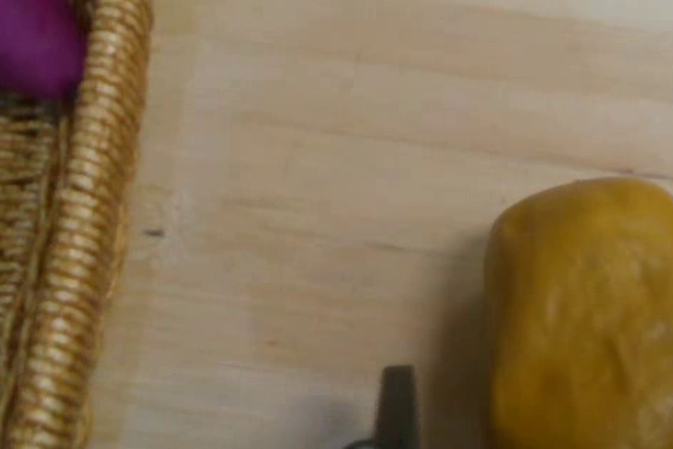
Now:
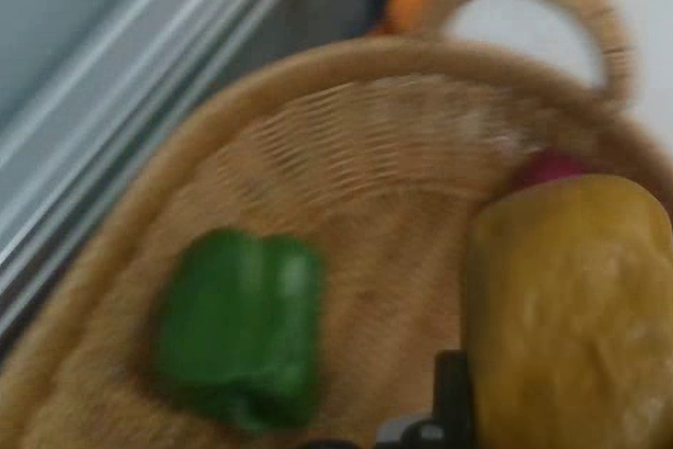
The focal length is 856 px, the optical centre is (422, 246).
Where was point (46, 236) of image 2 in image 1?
out of view
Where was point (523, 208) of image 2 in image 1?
moved
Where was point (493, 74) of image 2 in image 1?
out of view
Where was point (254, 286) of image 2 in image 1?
out of view
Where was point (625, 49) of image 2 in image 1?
out of view
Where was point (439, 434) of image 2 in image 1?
on the gripper
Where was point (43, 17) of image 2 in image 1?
out of view
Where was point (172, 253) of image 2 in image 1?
out of view
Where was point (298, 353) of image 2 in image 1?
out of view
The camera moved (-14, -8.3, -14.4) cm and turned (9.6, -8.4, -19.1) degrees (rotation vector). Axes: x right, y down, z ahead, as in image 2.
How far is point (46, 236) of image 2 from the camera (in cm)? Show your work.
Match in image 1: out of view, so can't triangulate
Estimated depth ~ 52.4 cm
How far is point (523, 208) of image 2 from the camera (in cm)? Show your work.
Match in image 1: it moved, so can't triangulate
Estimated depth ~ 18.9 cm
